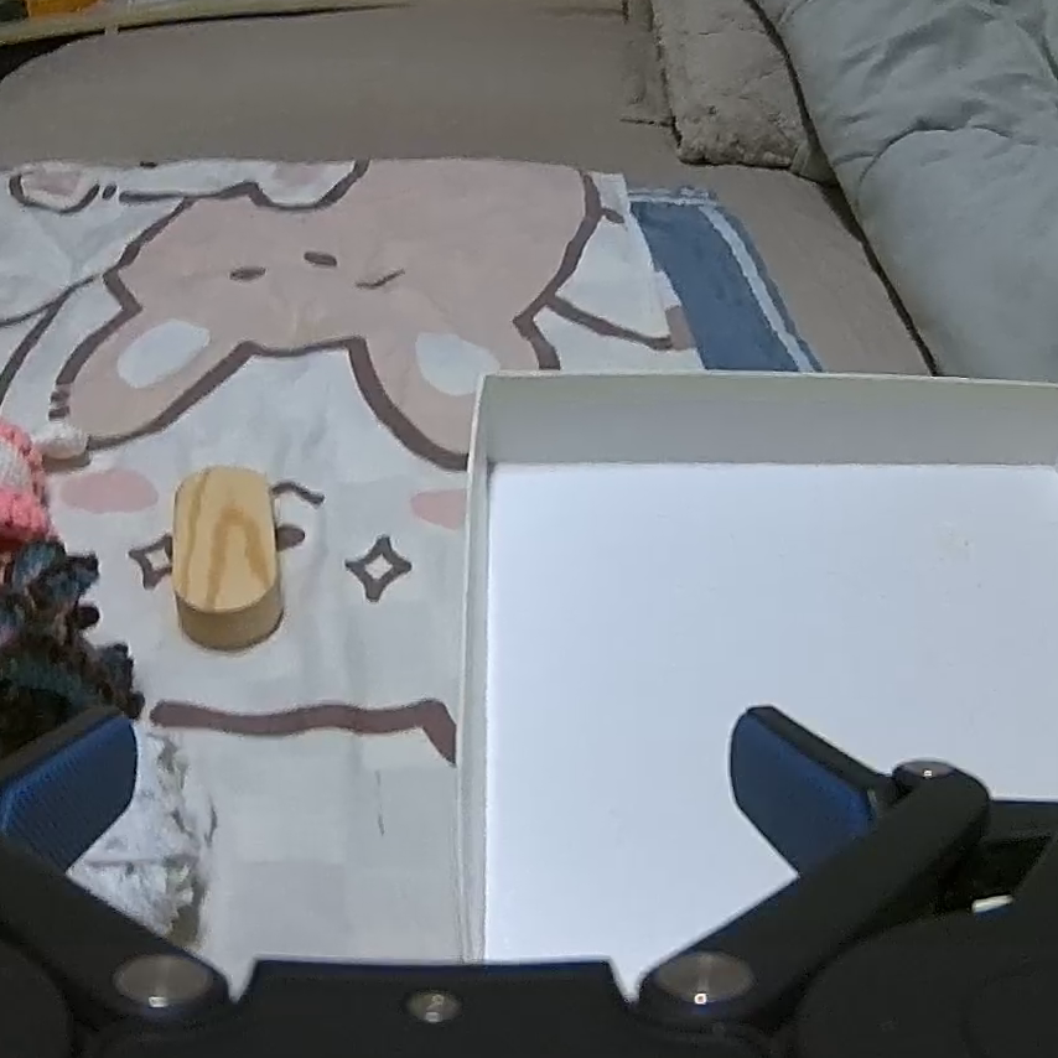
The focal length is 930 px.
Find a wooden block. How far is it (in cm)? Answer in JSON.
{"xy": [224, 524], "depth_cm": 39.2}
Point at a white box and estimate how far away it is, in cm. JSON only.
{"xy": [961, 575], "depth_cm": 37.1}
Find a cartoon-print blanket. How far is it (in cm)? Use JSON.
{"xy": [300, 322], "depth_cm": 53.9}
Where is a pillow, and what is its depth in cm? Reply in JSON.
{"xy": [734, 99], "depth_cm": 77.3}
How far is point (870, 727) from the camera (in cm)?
31.8
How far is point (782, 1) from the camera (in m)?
0.712
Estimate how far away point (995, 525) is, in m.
0.393
